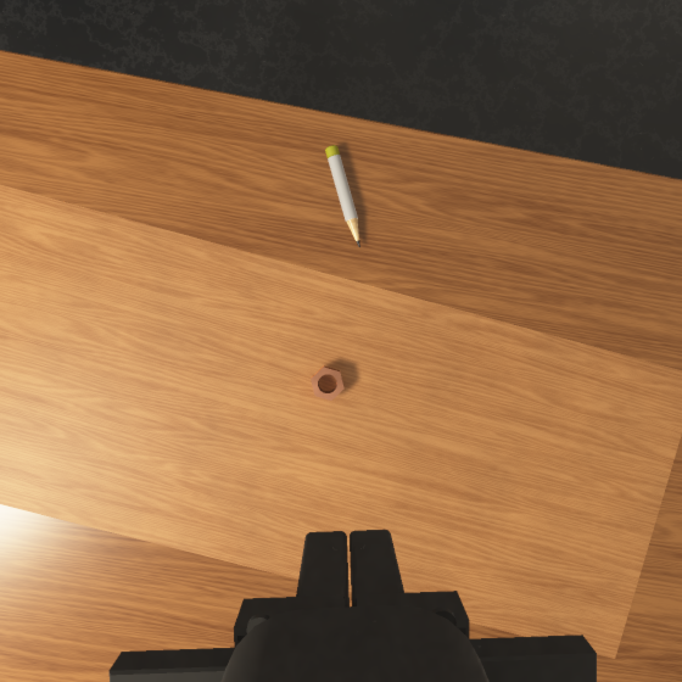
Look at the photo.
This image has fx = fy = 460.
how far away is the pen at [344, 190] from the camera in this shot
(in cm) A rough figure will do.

39 centimetres

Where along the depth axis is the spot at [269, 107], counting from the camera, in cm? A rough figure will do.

40 centimetres

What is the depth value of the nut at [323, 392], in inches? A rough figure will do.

15 inches

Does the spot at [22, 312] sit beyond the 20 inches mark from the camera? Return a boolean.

false

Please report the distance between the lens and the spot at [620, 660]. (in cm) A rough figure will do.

42 centimetres

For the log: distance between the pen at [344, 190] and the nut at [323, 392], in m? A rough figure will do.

0.17 metres

